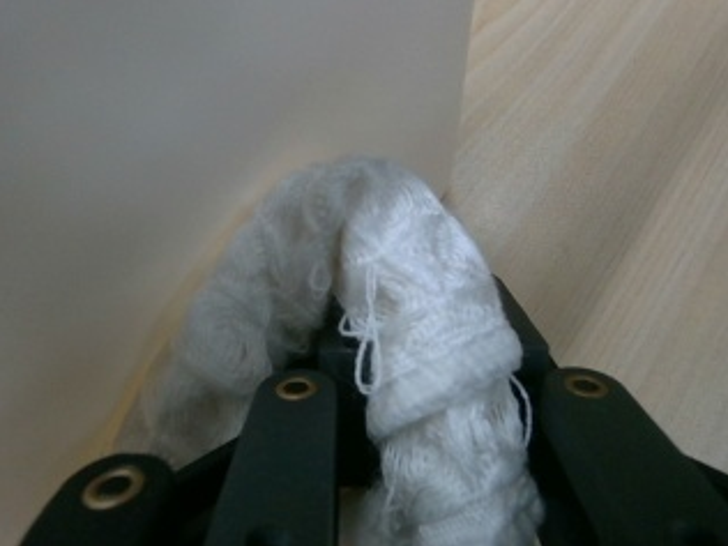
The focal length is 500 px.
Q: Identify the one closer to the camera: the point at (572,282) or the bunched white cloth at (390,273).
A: the bunched white cloth at (390,273)
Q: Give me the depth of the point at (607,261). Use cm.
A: 15.7 cm
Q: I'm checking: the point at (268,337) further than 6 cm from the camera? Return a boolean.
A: true
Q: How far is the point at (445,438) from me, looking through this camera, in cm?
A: 6.8 cm
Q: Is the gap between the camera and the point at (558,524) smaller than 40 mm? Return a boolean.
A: false
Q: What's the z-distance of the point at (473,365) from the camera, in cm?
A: 7.0 cm
